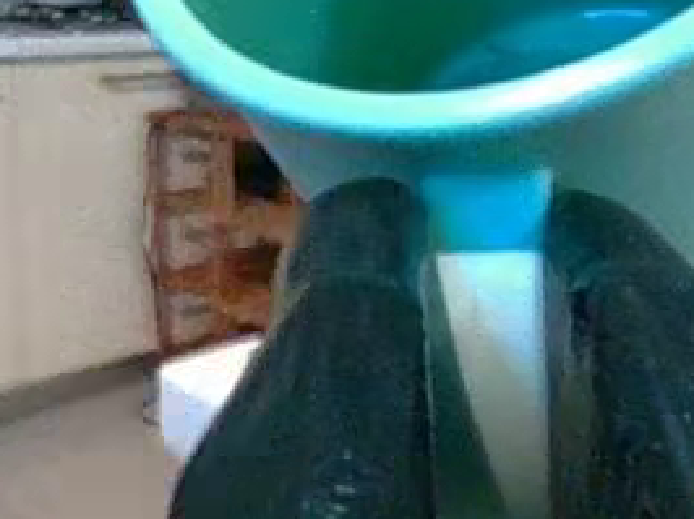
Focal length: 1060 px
- am i right that point <421, 288> is further from camera than point <666, 468>
(A) No (B) Yes
- (B) Yes
- What's the depth of point <403, 160> in this frame?
(A) 17.4 cm (B) 9.6 cm
- (B) 9.6 cm
- Guess how far point <557, 220> is from the lens.
(A) 8.8 cm (B) 30.9 cm (C) 16.4 cm (D) 4.7 cm
- (A) 8.8 cm
- What's the camera depth reading for point <322, 363>?
(A) 6.7 cm (B) 3.9 cm
- (A) 6.7 cm
- If I'm looking through this camera, how far away is point <249, 415>?
(A) 11.3 cm (B) 6.6 cm (C) 33.2 cm (D) 19.4 cm
- (B) 6.6 cm
- How far is point <611, 395> from me, looking through this camera?
(A) 4.2 cm (B) 10.6 cm (C) 6.7 cm (D) 16.9 cm
- (C) 6.7 cm
- Kindly provide the distance between point <249, 415> and point <421, 288>.
- 2.1 cm
